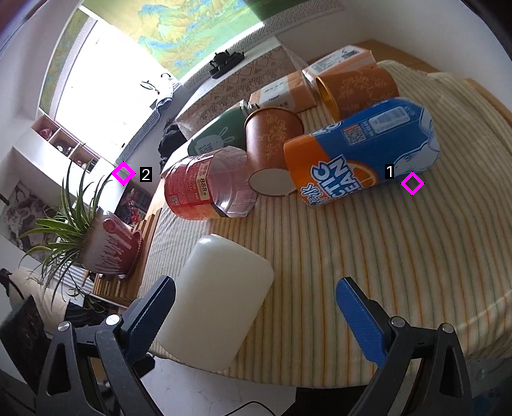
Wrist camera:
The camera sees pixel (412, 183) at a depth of 0.140 m.
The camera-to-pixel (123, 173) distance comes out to 2.210 m.
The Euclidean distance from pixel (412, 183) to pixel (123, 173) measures 2.823 m.
